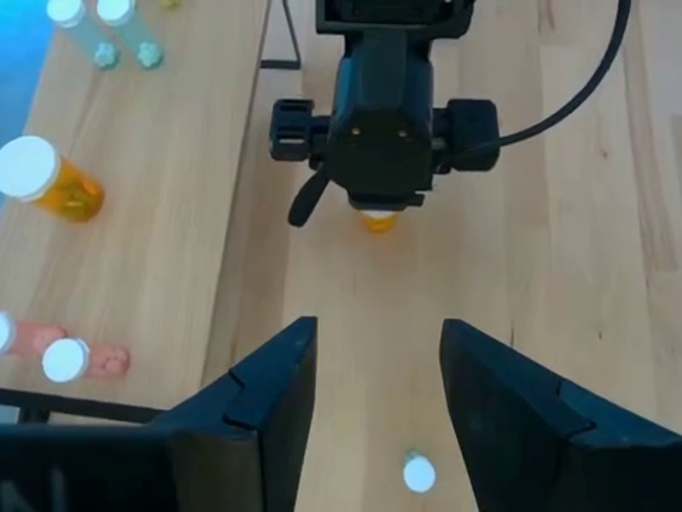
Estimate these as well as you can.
Looking at the surface at column 438, row 76 and the larger orange bottle at column 49, row 179, the camera sits closer to the larger orange bottle at column 49, row 179.
Along the camera's viewing axis, the surface at column 20, row 77 is 1577mm out.
From the viewpoint of this photo, the surface at column 381, row 327 is 480mm away.
When the surface at column 95, row 302 and the surface at column 650, row 41 are compared by camera distance, the farther is the surface at column 650, row 41.
In camera coordinates, the surface at column 17, row 307 has a depth of 357mm.
The z-distance from the camera to the surface at column 201, row 110 is 391mm.
